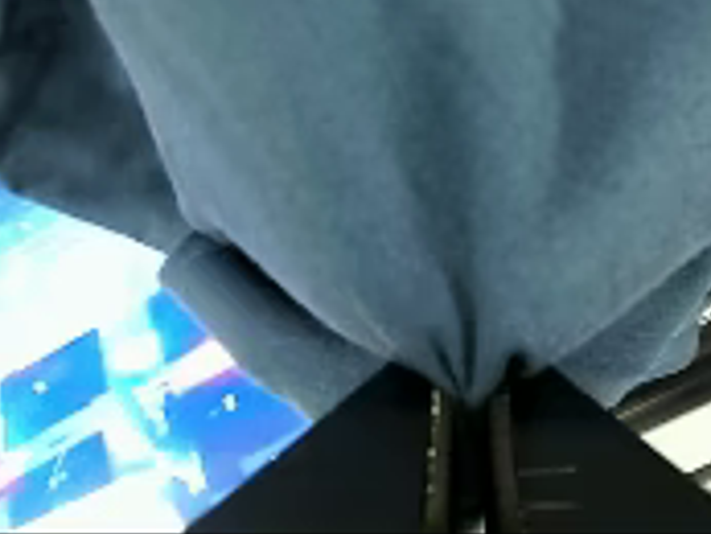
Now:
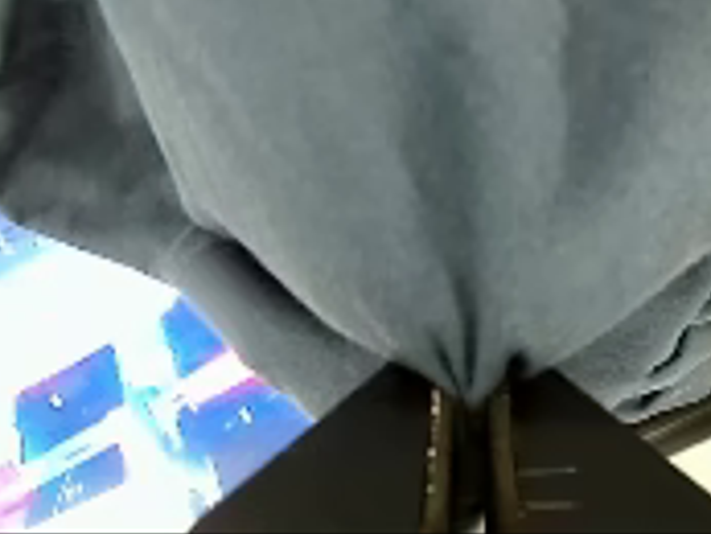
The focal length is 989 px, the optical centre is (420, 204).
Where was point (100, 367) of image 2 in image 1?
[86, 352]
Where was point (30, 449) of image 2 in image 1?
[14, 437]
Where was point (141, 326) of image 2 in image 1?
[126, 309]
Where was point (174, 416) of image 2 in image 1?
[159, 404]
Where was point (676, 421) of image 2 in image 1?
[658, 396]
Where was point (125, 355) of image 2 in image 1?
[110, 339]
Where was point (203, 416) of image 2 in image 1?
[188, 404]
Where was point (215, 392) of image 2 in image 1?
[199, 379]
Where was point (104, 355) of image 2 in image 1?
[90, 339]
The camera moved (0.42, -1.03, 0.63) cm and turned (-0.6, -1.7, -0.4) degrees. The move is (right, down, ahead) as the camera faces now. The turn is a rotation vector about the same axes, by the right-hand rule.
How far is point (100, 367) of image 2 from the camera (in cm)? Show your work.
Same point in image 1: (86, 352)
Lens distortion: small
With the camera's turn undone = (86, 352) rotated by (0.6, 1.7, 0.4) degrees = (118, 338)
Disparity in y = 338 - 367 = -29 px
Pixels from centre = 338 - 204 = 134 px
Depth = (focal length * move down - pixels from centre * move ahead) / disparity = (989 * (-1.03) - 134 * 0.63) / (-29) = (-1018.67 - 84.42) / (-29) = -1103.09 / (-29) = 38.0 cm
